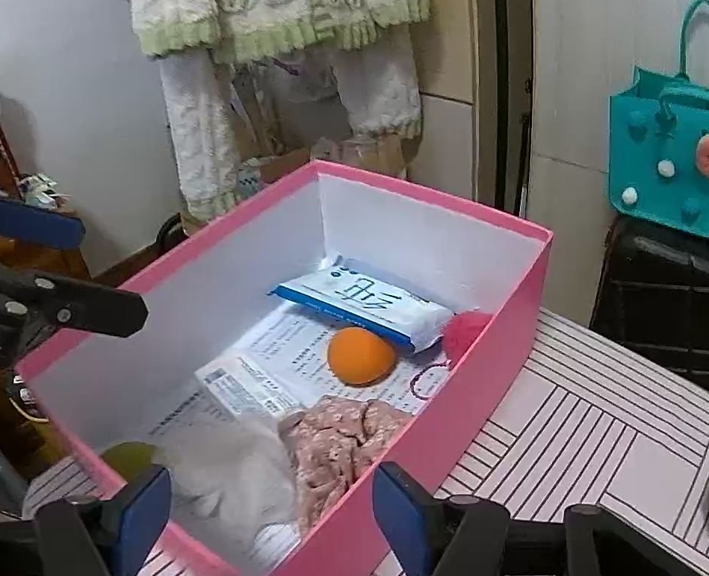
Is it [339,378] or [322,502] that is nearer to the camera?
[322,502]

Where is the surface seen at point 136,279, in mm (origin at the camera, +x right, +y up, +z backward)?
(-138, 7, -337)

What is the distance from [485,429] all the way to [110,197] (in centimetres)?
139.4

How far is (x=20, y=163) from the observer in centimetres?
122.3

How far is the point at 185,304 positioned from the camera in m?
0.38

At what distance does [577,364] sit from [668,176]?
50.3cm

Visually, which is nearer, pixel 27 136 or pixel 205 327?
pixel 205 327

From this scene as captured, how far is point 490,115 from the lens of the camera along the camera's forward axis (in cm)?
122.9

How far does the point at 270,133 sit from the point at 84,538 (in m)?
1.59

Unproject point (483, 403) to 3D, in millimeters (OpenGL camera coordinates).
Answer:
(83, -71, -342)

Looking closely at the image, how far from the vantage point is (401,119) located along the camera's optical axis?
124.6cm

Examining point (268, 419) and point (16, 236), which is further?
point (268, 419)

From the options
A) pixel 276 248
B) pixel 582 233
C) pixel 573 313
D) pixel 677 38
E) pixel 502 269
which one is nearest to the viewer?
pixel 502 269

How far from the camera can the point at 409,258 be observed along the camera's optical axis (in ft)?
1.46

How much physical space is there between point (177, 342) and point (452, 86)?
101.4 centimetres

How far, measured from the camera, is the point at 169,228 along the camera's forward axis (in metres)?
1.62

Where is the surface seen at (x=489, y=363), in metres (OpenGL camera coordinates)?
(0.078, -0.042, -0.313)

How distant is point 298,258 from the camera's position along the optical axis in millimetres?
473

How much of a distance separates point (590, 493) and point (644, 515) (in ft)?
0.14

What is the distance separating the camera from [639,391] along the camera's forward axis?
1.259 ft

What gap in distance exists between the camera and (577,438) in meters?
0.35

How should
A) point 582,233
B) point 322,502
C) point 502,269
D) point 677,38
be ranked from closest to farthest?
point 322,502
point 502,269
point 677,38
point 582,233

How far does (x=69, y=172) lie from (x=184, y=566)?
1352mm
